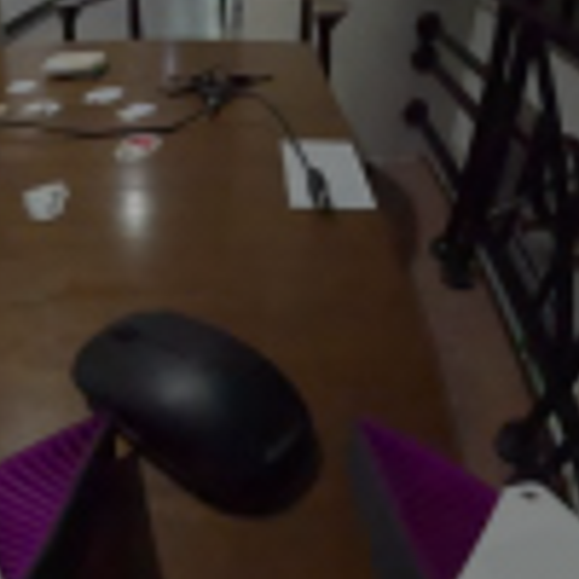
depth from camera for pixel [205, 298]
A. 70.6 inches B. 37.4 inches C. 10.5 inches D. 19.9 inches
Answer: C.
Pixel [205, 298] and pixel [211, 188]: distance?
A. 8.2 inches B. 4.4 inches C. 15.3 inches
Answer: B.
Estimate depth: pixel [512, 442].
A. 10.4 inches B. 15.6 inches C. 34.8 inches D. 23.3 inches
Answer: C.
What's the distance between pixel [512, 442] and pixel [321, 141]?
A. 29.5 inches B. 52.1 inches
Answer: A.
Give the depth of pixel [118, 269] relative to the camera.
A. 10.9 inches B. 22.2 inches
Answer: A.
